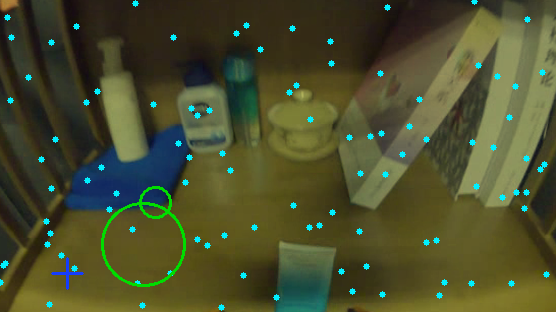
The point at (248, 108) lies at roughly 16.2 inches from the camera.
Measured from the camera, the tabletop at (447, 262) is 9.5 inches away.
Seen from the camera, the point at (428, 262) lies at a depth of 9.6 inches.
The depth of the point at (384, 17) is 13.9 inches.
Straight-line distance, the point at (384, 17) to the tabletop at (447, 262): 12.7 inches.
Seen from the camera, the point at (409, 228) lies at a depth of 11.2 inches.
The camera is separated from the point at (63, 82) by 13.8 inches.
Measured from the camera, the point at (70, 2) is 12.6 inches away.
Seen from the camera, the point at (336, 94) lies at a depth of 16.4 inches.
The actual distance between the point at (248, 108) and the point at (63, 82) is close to 10.0 inches.
